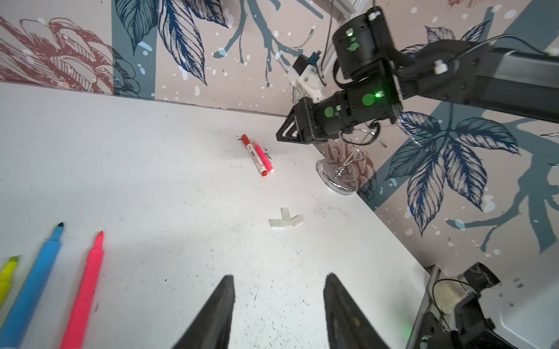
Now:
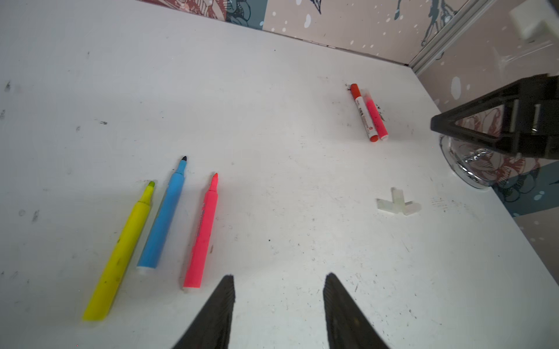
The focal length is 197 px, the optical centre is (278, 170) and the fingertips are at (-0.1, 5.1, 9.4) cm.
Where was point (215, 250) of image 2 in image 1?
[101, 306]
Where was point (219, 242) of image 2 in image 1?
[106, 297]
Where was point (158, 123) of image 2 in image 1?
[25, 196]
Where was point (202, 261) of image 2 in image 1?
[84, 322]
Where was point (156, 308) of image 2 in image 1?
out of view
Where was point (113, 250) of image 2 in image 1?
out of view
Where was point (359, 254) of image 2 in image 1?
[256, 268]
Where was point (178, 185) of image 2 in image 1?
[52, 252]
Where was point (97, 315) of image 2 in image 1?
out of view
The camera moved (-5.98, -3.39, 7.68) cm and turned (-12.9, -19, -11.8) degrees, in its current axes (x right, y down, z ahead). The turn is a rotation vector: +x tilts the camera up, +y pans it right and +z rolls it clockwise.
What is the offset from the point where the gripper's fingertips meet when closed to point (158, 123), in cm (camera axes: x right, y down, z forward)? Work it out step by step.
In image 1: (25, 196)
Lens distortion: small
With the camera's turn undone = (25, 196) rotated by (12.9, 19, 11.8) degrees = (150, 117)
Shift in x = 150 - 158 = -8 px, too small to triangulate
Depth ≈ 26.0 cm
Right of the camera ≈ -15.9 cm
Down from the camera ≈ -5.8 cm
Offset = (right, down, depth) - fingertips = (-15.9, -5.8, 26.0) - (-0.1, 5.1, 9.4) = (-15.8, -10.9, 16.6) cm
If I closed now, would that point be between the fingertips? no
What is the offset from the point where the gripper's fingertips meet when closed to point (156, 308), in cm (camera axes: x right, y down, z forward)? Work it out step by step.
In image 1: out of view, so can't triangulate
Depth ≈ 18.0 cm
Right of the camera ≈ -11.1 cm
Down from the camera ≈ 11.8 cm
Offset = (right, down, depth) - fingertips = (-11.1, 11.8, 18.0) - (-0.1, 5.1, 9.4) = (-11.0, 6.7, 8.6) cm
If I closed now, would that point be between the fingertips? no
